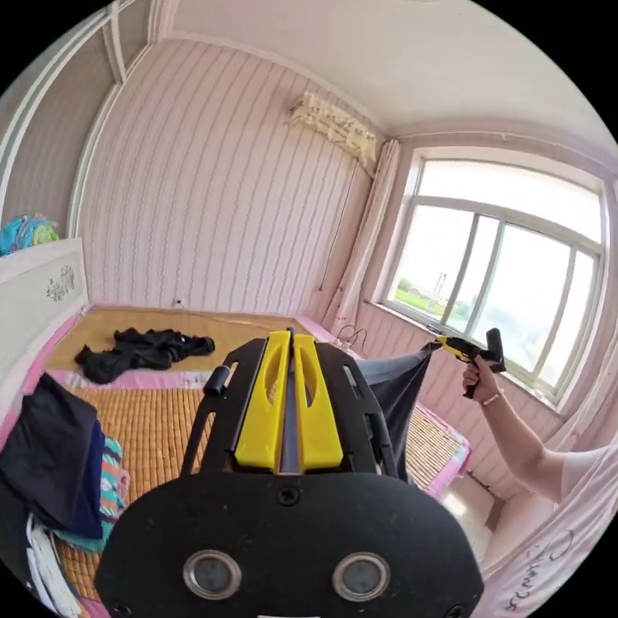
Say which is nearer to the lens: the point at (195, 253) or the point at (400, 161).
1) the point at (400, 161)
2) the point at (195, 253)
2) the point at (195, 253)
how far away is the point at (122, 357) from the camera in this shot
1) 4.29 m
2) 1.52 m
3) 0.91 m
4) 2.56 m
3) 0.91 m
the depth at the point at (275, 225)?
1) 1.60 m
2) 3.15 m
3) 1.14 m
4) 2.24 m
4) 2.24 m
